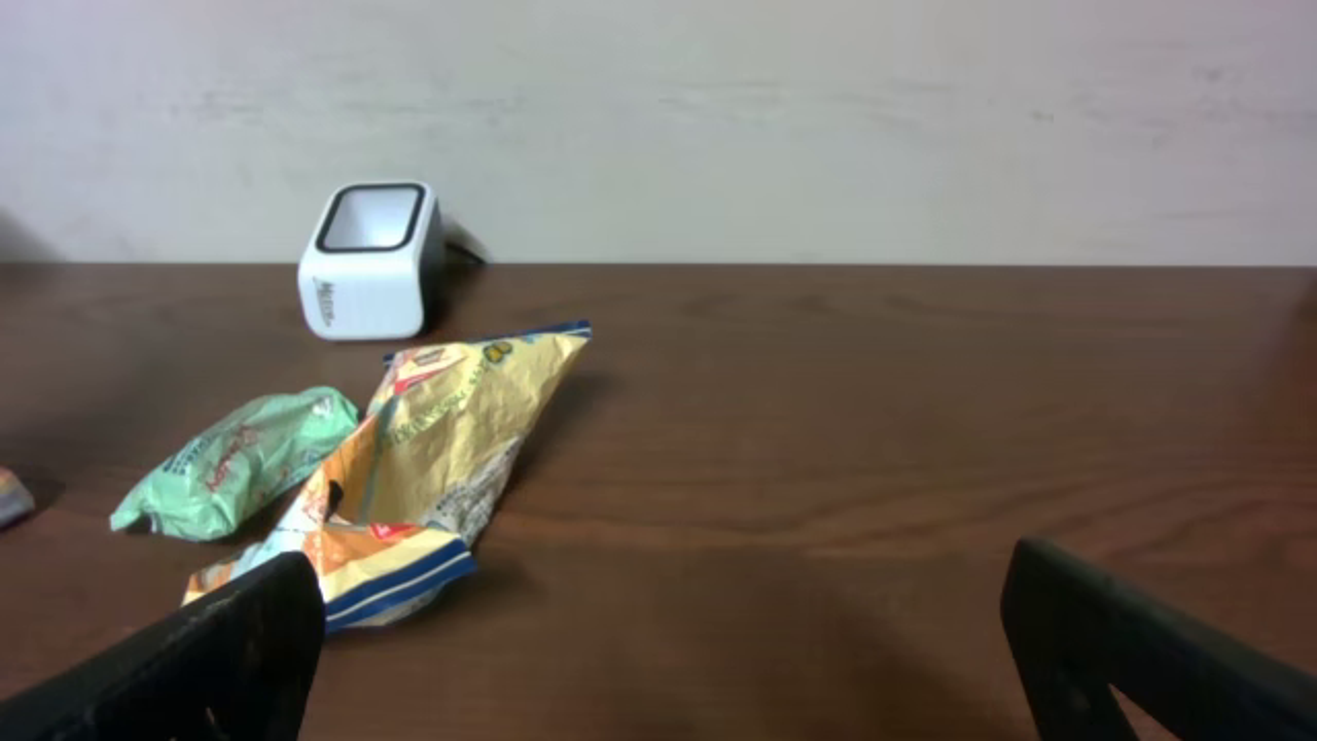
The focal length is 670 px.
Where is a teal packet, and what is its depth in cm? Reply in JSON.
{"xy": [262, 449], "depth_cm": 34.1}
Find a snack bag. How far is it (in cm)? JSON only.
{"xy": [377, 534], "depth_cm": 25.6}
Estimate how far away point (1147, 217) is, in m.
0.57
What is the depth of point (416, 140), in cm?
57.1
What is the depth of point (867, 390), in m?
0.42
